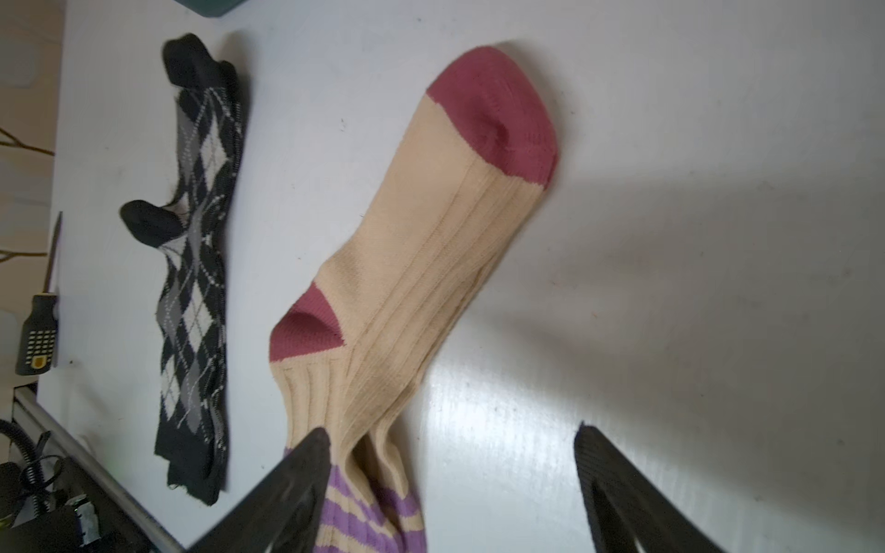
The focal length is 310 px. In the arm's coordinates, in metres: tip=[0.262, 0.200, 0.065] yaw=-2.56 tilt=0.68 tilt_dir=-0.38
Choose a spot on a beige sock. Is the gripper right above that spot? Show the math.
Beige sock: at (357, 337)
Going straight down, the gripper lands at: (501, 391)
Gap right in the image ≈ -0.081 m
Gap up in the image ≈ 0.021 m
Image right, in the arm's axes = (cos(yaw), sin(yaw)) = (cos(-2.56), sin(-2.56)) = (-0.836, -0.549)
Image up, in the arm's axes = (-sin(yaw), cos(yaw)) = (0.549, -0.836)
Move = gap right × image right + gap up × image up = -0.081 × (-0.836, -0.549) + 0.021 × (0.549, -0.836) = (0.079, 0.027) m
Goal = tip + move = (0.262, 0.200) + (0.079, 0.027) = (0.341, 0.227) m
Distance to move = √(0.079² + 0.027²) = 0.083 m
Lined up (within 0.02 m)? 0.083 ≥ 0.02, so no
